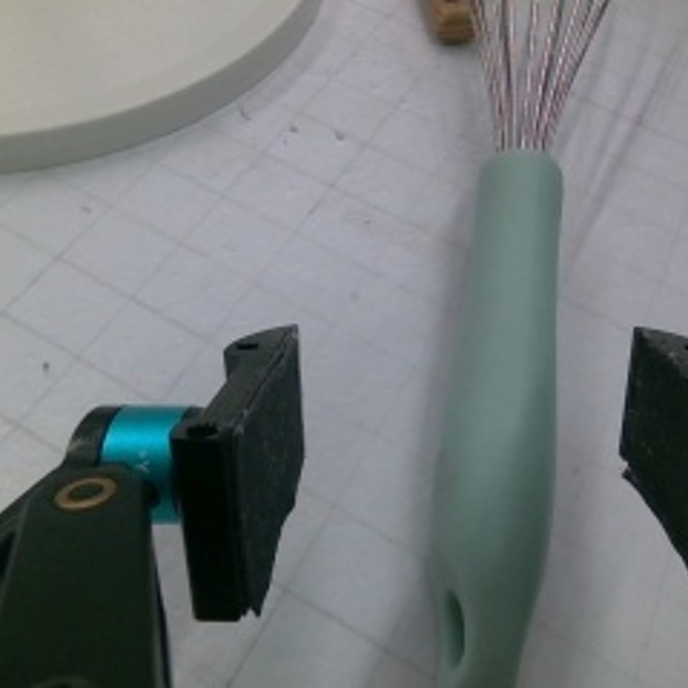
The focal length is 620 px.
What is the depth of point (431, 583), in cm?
12.9
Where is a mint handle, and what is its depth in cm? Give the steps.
Position in the image: (500, 417)
Edge pixels: (441, 415), (553, 424)
Size in the image = √((553 - 441)² + (424 - 415)²) = 112 px
True size ≈ 2.3 cm
Depth = focal length × true size / size in the image = 620 × 2.3 / 112 = 12.7 cm
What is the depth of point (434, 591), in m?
0.125
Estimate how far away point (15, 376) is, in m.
0.143
